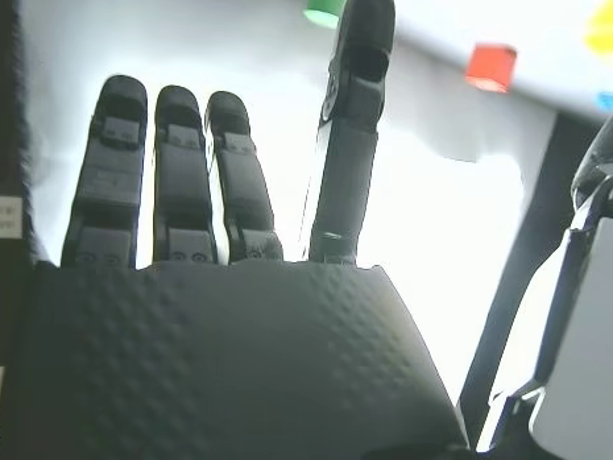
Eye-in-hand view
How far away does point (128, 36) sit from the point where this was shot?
30.5 centimeters
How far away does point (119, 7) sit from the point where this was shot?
29.5 centimeters
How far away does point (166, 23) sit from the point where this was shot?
31.2 centimeters
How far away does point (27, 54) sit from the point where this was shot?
29.6 centimeters
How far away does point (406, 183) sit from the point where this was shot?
49.5 centimeters
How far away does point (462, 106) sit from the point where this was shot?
48.7 centimeters
